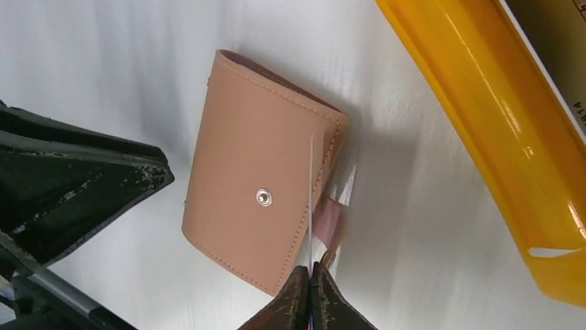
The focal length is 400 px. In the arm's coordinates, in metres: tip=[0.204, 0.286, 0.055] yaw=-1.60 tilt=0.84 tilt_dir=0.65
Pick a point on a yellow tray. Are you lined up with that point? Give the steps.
Yellow tray: pixel (575, 230)
Where the gripper would land if it went straight down: (365, 244)
Gap right in the image ≈ 0.081 m
Gap up in the image ≈ 0.030 m
Image right, in the arm's axes = (cos(yaw), sin(yaw)) = (cos(-1.60), sin(-1.60)) = (-0.029, -1.000)
Image up, in the arm's axes = (-sin(yaw), cos(yaw)) = (1.000, -0.029)
Move = gap right × image right + gap up × image up = 0.081 × (-0.029, -1.000) + 0.030 × (1.000, -0.029) = (0.028, -0.082) m
Target = tip + move = (0.204, 0.286) + (0.028, -0.082) = (0.232, 0.204) m
Distance to move = √(0.028² + (-0.082)²) = 0.087 m
Lined up (within 0.02 m)? 0.087 ≥ 0.02, so no
